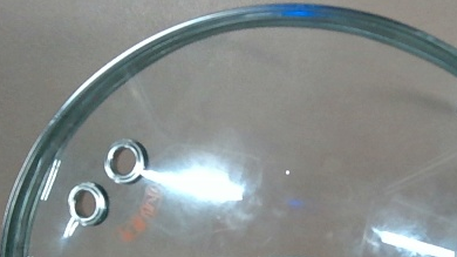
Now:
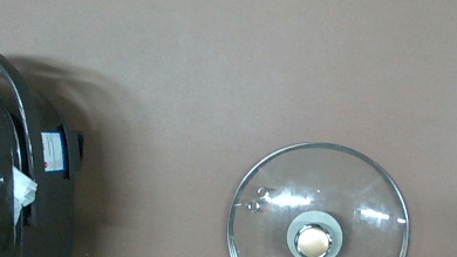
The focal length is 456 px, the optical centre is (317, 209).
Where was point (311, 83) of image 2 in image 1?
out of view
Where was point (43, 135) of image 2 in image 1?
out of view
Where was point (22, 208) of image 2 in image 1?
out of view
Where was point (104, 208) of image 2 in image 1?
out of view
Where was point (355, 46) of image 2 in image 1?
out of view
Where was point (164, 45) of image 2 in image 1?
out of view
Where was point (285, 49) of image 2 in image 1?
out of view
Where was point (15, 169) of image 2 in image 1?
out of view
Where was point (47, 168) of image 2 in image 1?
out of view
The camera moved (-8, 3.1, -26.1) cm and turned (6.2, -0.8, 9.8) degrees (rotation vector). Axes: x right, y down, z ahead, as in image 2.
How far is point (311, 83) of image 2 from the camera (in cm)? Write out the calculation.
In image 1: out of view, so can't triangulate
Estimated depth ≈ 58.4 cm
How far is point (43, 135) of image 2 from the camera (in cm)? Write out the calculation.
In image 1: out of view, so can't triangulate
Estimated depth ≈ 49.9 cm
